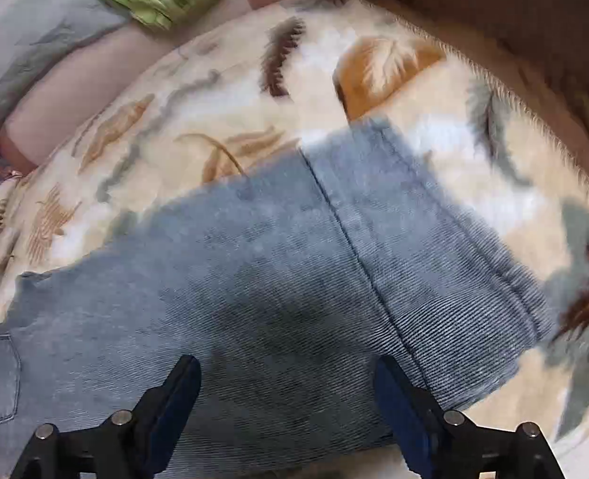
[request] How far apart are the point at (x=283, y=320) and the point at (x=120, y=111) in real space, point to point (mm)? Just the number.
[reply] 439
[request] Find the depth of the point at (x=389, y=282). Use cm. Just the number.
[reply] 13.6
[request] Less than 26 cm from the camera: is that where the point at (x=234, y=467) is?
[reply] Yes
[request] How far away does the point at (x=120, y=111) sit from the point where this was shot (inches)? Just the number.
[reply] 14.9
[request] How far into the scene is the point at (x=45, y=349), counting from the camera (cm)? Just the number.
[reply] 18.1
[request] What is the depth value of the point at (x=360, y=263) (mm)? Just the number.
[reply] 145
